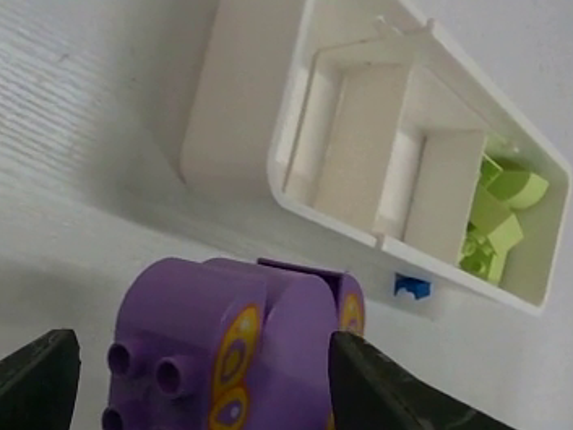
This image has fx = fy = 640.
The surface at [122, 23] lies at a distance from the surface at [166, 103] of about 3.3 centimetres.
The distance from the camera to the surface at [268, 67] is 22.5 centimetres.
From the viewpoint of this photo, the surface at [327, 221] is 23.6 centimetres away.
Measured from the camera, the surface at [122, 23] is 23.3 centimetres away.
The distance of the surface at [327, 221] from the surface at [323, 276] is about 5.7 centimetres.
The range from the camera to the surface at [323, 276] is 18.1 centimetres.
